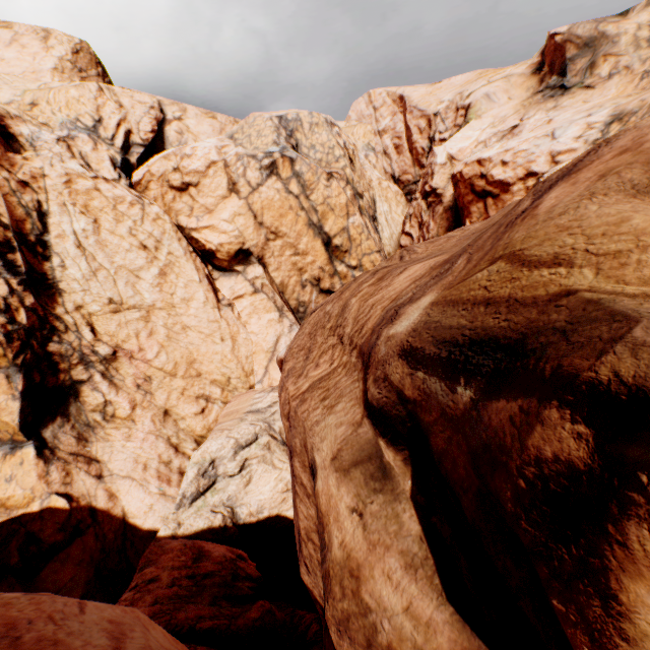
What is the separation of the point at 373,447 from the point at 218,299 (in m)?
22.5

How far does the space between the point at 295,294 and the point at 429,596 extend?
2668cm

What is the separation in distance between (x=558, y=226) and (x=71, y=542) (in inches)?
727

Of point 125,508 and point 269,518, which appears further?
point 269,518

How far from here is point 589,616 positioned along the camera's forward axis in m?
1.43

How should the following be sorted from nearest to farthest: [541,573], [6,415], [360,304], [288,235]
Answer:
[541,573]
[360,304]
[6,415]
[288,235]

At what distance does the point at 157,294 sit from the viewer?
21.5m

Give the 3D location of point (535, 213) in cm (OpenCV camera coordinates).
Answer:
(247, -130, 381)

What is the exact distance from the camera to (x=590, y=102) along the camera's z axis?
78.2 feet

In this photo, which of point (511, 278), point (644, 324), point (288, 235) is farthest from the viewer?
point (288, 235)

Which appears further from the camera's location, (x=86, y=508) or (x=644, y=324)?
(x=86, y=508)

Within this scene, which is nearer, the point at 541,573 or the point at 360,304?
the point at 541,573

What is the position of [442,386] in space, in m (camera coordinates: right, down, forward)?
(1.16, 0.61, 3.21)

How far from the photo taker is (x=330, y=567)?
4270mm

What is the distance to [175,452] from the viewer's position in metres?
17.6

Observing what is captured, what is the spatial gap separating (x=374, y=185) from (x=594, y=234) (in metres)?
39.7

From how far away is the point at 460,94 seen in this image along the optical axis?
33.8m

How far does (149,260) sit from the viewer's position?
21.7 m

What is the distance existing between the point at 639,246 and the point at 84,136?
30.3 m

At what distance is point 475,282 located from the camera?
3637 millimetres

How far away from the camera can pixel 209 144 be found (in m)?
26.3

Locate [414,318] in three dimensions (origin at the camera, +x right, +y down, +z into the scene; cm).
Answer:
(128, -9, 464)

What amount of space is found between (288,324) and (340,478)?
69.6 feet
